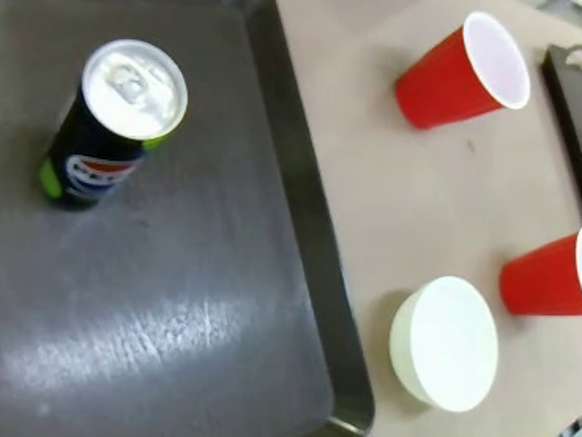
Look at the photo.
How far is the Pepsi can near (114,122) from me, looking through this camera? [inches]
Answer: Somewhere near 9.8 in.
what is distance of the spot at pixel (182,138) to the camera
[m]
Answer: The spot at pixel (182,138) sits about 0.403 m away.
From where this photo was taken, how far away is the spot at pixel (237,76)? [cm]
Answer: 44.5 cm.
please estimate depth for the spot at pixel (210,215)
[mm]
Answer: Close to 402 mm.
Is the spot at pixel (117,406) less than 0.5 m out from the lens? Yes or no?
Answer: yes
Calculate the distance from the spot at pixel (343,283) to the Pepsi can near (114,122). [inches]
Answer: Close to 9.0 in.
